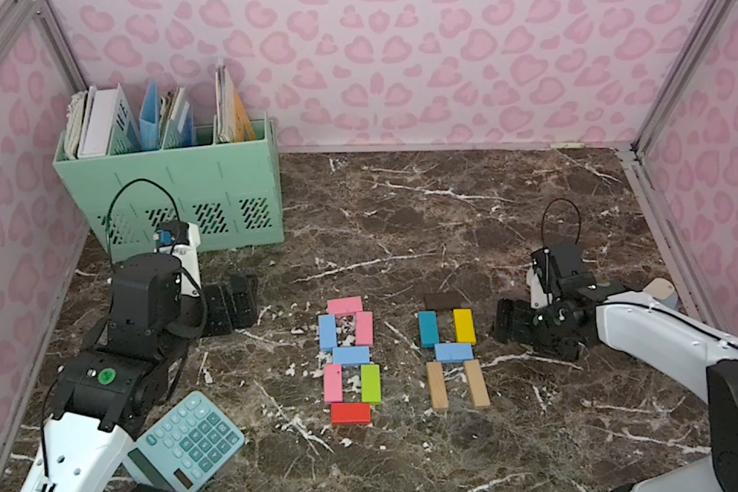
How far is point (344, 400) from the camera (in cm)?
88.2
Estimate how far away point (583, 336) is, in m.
0.68
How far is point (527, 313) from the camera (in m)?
0.84
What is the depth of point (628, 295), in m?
0.66
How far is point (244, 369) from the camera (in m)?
0.92
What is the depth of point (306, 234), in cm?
109.7
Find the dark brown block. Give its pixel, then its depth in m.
(434, 300), 0.995 m
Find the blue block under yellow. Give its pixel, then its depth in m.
(450, 352), 0.924 m
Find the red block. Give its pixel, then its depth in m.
(346, 412), 0.869 m
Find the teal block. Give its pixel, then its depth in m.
(428, 319), 0.966 m
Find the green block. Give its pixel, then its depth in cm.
(370, 376), 90.1 cm
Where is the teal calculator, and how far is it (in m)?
(197, 425), 0.844 m
